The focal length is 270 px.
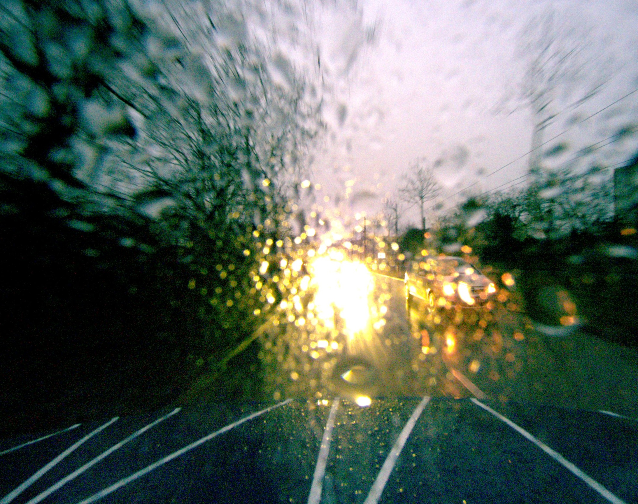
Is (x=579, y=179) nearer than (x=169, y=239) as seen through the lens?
No

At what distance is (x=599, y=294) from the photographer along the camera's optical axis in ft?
29.9

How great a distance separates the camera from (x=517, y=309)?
23.3ft

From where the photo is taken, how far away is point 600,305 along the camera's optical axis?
7.30 m

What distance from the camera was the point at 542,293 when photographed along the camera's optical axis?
32.2ft

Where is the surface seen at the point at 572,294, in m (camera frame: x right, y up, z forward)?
(9.71, -1.60, 9.44)

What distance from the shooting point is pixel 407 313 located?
7.96m

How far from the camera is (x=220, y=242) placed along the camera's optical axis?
14535 millimetres

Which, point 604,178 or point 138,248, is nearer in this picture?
point 138,248

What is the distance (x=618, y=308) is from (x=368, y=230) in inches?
1202

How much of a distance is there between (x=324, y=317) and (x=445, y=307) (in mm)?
3564

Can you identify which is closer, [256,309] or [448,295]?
[448,295]

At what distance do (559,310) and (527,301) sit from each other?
985 millimetres

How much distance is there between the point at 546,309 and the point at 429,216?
3393cm

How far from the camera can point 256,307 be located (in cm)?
846

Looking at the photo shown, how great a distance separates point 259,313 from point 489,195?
2767 centimetres

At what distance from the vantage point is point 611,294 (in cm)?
919

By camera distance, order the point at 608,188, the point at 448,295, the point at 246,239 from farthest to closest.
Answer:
1. the point at 608,188
2. the point at 246,239
3. the point at 448,295

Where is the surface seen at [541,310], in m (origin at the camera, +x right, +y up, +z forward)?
(5.91, -1.55, 6.58)

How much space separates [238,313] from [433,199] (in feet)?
50.8

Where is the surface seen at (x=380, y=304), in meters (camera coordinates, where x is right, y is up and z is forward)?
(2.26, -1.95, 9.57)

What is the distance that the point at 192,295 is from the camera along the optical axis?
24.4 feet

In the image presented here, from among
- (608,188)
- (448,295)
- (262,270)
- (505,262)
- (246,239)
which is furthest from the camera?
(505,262)
